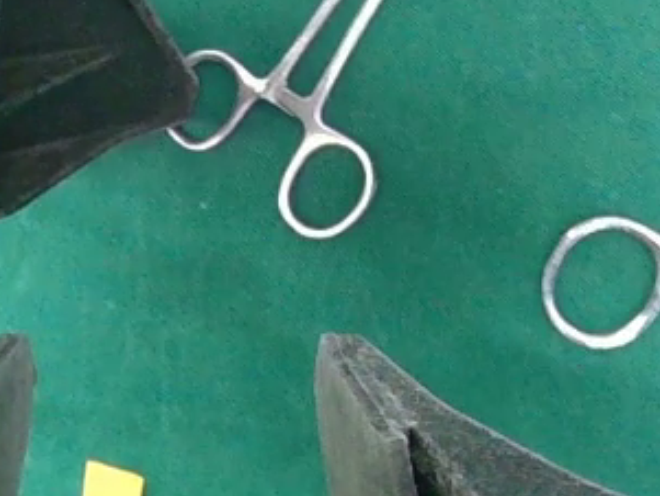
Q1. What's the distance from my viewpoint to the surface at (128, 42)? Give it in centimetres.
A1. Roughly 17.7 cm from the viewpoint.

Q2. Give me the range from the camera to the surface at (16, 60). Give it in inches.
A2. I'd say 6.1 in.

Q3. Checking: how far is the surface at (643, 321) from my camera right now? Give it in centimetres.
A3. Somewhere near 19.1 cm.

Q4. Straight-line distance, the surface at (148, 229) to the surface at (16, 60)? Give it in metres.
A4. Around 0.077 m, point to point.

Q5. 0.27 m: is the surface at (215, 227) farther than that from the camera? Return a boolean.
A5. False

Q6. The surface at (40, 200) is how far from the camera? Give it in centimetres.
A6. I'd estimate 23.3 cm.

